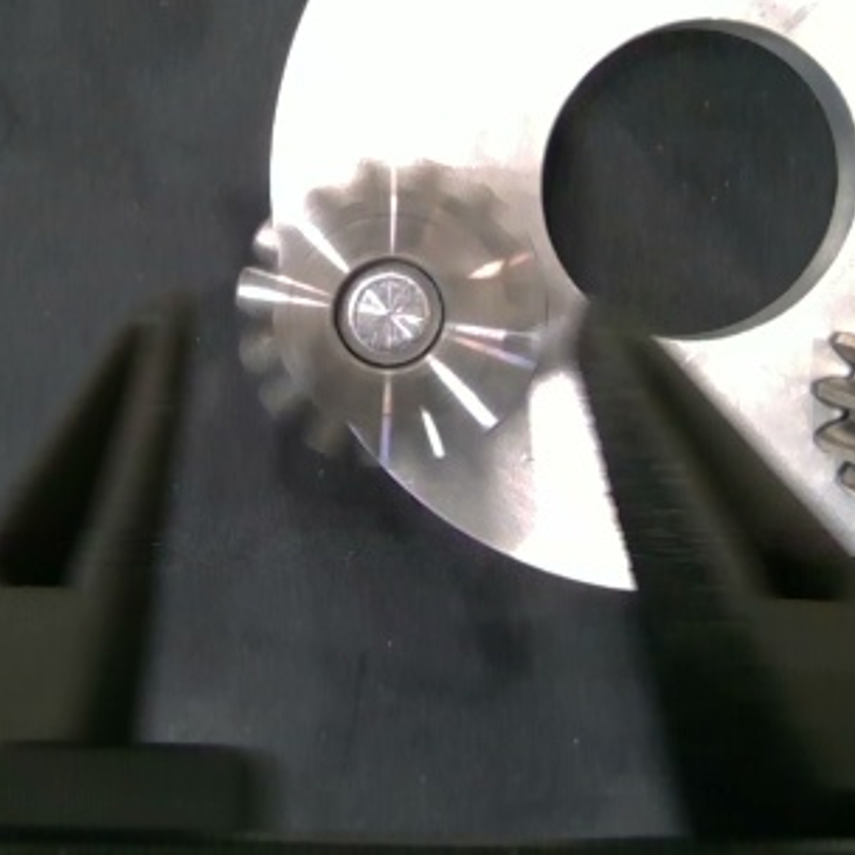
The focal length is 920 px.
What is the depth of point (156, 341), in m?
0.115
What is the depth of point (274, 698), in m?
0.170
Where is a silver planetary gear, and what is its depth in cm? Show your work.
Pixel: (395, 293)
Edges: (246, 316), (547, 316)
Size in pixels = 547 − 246 = 301 px
Real size ≈ 4.3 cm
Depth = focal length × real size / size in pixels = 920 × 4.3 / 301 = 13.1 cm
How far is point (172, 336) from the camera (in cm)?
11.7
